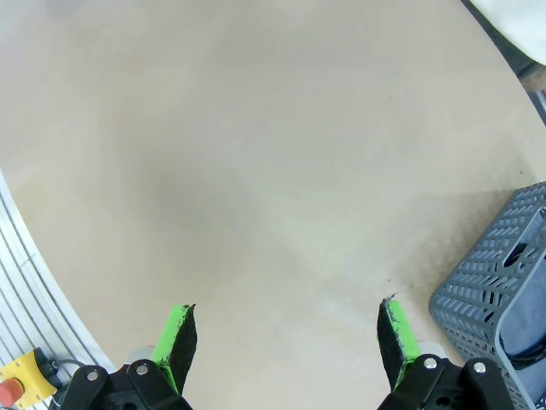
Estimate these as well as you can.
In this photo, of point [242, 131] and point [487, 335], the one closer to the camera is point [487, 335].
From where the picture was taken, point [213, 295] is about 30.6 centimetres away.
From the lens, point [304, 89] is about 32.7 centimetres away.
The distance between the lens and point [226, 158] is 31.6 centimetres.
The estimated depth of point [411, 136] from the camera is 33.3 centimetres.
